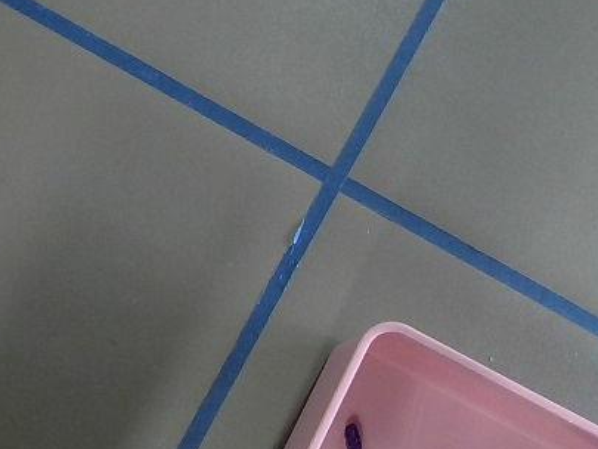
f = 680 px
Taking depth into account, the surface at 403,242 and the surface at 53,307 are 7.7 inches apart.
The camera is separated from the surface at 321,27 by 15.8 inches.
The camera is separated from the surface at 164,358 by 14.4 inches.
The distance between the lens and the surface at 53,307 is 14.3 inches.
